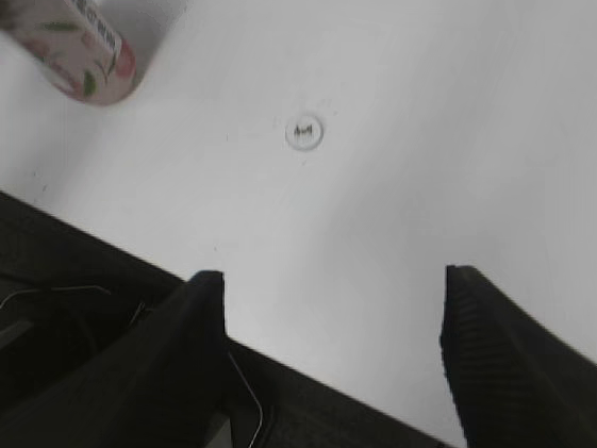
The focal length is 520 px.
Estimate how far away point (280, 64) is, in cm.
43.6
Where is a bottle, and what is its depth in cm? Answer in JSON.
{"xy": [50, 16], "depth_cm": 30.5}
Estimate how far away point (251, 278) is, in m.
0.41
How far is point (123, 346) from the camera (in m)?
0.09
